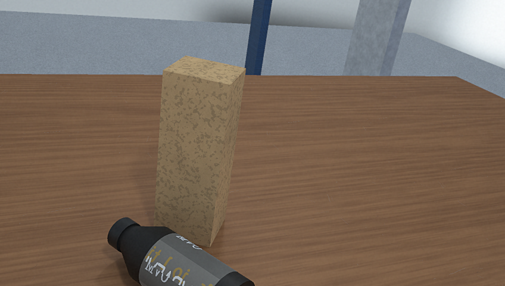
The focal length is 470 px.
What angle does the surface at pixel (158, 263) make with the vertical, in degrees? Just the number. 43
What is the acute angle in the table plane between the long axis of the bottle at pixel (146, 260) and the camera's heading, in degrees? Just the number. 57
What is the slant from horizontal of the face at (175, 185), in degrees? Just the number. 90
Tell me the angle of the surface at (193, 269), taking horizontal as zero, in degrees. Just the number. 23
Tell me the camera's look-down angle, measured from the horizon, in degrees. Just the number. 26
